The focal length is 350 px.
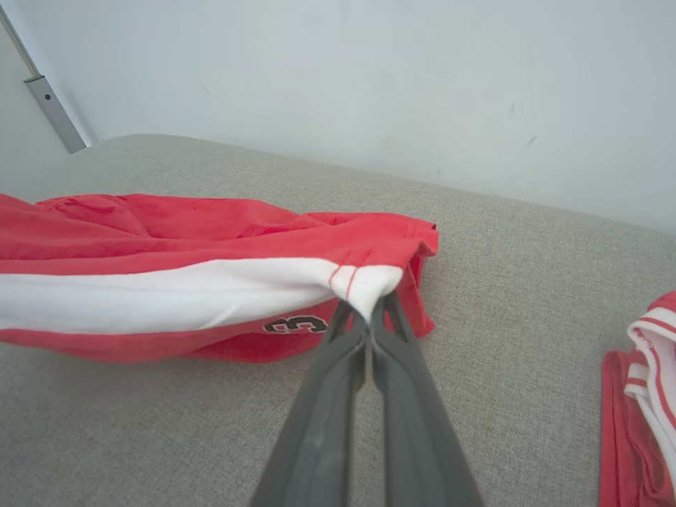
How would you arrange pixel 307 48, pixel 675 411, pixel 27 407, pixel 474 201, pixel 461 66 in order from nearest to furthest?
pixel 675 411 < pixel 27 407 < pixel 474 201 < pixel 461 66 < pixel 307 48

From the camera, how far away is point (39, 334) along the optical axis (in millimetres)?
152

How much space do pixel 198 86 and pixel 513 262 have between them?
644mm

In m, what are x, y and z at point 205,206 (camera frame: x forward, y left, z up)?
(0.292, 0.106, 0.038)

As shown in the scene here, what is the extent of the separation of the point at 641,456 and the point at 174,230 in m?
0.304

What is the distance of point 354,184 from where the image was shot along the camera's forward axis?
0.351 metres

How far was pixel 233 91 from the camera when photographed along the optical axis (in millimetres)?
620

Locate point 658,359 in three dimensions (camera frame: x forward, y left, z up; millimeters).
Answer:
(142, -149, -50)

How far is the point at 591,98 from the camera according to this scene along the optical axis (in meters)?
0.352

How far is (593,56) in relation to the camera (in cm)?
32.9

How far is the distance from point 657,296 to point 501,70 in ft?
0.997

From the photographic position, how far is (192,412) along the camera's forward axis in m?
0.191

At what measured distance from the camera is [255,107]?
0.615 m

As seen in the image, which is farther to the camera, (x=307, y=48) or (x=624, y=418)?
(x=307, y=48)

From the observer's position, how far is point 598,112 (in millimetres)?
356

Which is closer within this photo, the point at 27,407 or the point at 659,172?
the point at 27,407

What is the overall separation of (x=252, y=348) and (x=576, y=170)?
43.4 centimetres

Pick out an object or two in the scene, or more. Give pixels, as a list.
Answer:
- garment [140,282]
